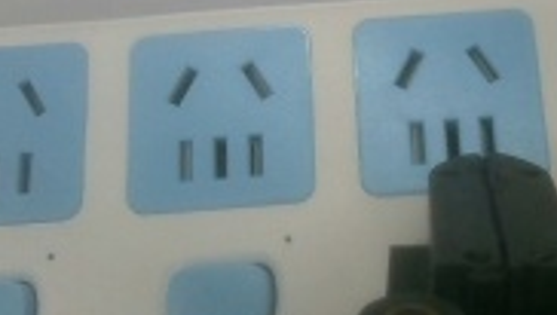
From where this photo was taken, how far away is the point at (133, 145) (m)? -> 0.128
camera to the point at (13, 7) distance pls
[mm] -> 175
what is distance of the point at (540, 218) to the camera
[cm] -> 7.9
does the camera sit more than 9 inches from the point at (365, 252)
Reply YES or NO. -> NO
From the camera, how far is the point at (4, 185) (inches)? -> 5.2
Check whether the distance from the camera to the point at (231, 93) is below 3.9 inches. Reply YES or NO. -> NO
